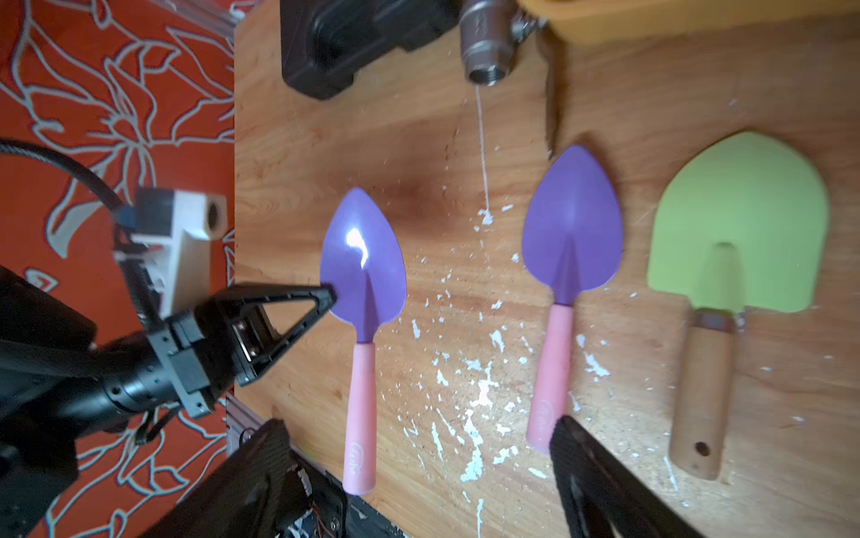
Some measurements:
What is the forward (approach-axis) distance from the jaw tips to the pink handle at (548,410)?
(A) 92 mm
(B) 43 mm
A
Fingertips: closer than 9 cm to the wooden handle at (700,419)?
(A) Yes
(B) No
B
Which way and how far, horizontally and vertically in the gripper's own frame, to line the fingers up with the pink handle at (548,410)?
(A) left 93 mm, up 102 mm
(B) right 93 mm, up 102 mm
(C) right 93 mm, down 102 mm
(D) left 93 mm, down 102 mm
C
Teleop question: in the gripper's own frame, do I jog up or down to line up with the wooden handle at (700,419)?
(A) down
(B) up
A
